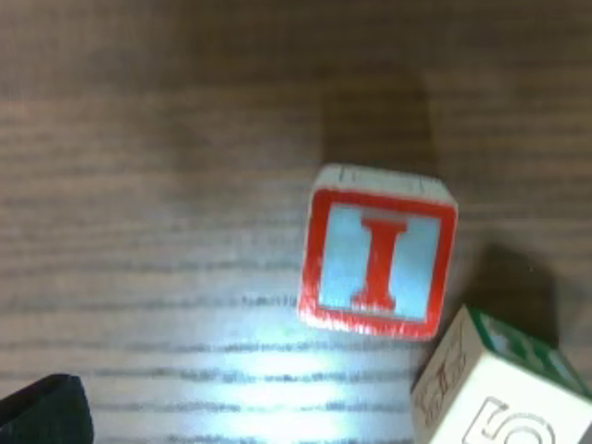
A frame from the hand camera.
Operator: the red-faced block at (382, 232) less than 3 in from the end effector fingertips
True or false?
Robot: true
